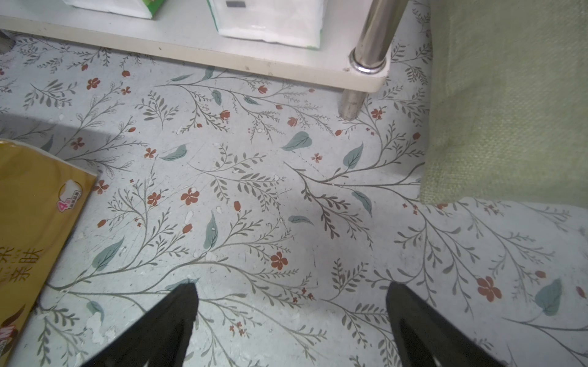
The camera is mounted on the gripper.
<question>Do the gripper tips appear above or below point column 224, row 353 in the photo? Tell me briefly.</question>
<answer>In the photo, the gripper tips are above point column 224, row 353.</answer>
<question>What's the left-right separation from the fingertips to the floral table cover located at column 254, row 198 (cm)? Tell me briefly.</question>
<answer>4 cm to the left.</answer>
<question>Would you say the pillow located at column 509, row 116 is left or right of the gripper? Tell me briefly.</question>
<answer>Right, I think.</answer>
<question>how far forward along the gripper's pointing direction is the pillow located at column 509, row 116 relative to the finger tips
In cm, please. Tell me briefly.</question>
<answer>Looks like 6 cm.</answer>
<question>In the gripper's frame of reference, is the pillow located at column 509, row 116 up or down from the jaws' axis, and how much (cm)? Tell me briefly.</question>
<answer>The pillow located at column 509, row 116 is 6 cm up.</answer>
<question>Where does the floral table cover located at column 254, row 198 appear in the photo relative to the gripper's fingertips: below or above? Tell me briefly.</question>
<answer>The floral table cover located at column 254, row 198 appears above the gripper's fingertips in the photo.</answer>
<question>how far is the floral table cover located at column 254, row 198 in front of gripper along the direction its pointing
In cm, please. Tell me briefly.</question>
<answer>11 cm or so.</answer>
